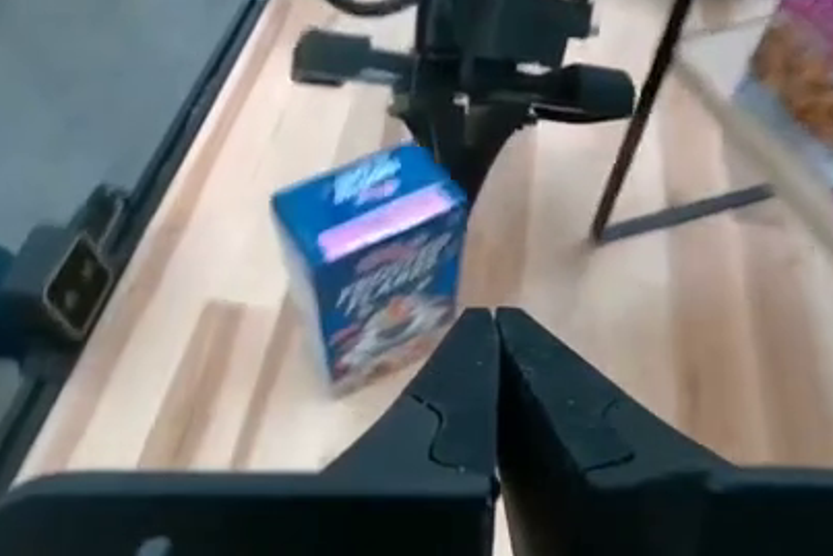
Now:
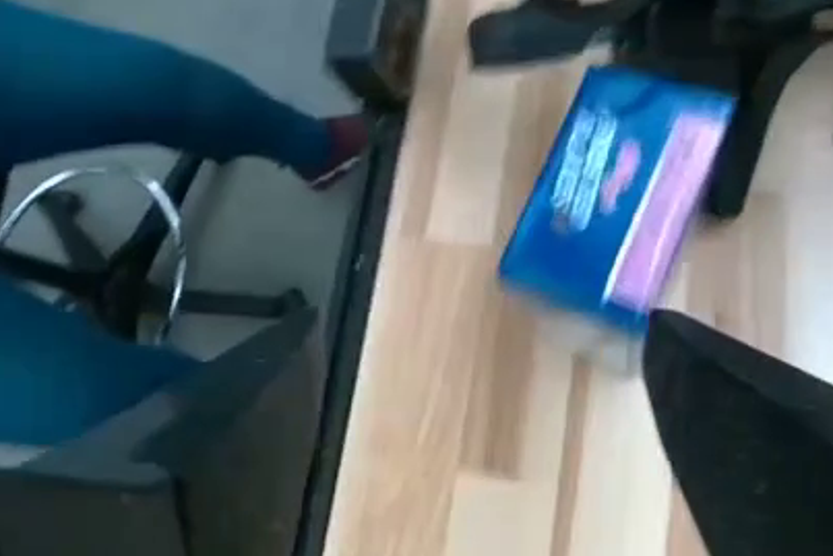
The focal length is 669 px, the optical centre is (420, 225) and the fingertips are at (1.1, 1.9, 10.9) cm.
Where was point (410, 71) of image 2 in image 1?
[90, 317]
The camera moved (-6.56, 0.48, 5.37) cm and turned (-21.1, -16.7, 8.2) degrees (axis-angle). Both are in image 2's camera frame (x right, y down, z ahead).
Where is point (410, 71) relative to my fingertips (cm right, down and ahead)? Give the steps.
Match in image 1: (90, 317)
Lens distortion: small
Corrected for the turn = (90, 317) rotated by (21.1, 16.7, -8.2) degrees = (305, 99)
Disparity in x = 305 − 410 = -105 px
Pixels from centre = 305 − 420 = -115 px
Depth = (focal length × move right − pixels from centre × move ahead) / disparity = (669 × (-6.56) − (-115) × 5.37) / (-105) = (-4388.64 − (-617.55)) / (-105) = -3771.09 / (-105) = 35.9 cm
Right of the camera = (x − centre x) × depth / focal length = (410 − 420) × 35.9 / 669 = -0.5 cm
Down from the camera = (y − centre y) × depth / focal length = (71 − 225) × 35.9 / 669 = -8.3 cm
From the fingertips = (right, down, depth) − fingertips = (-0.5, -8.3, 35.9) − (1.1, 1.9, 10.9) = (-1.6, -10.2, 25.0) cm
Between the fingers? no
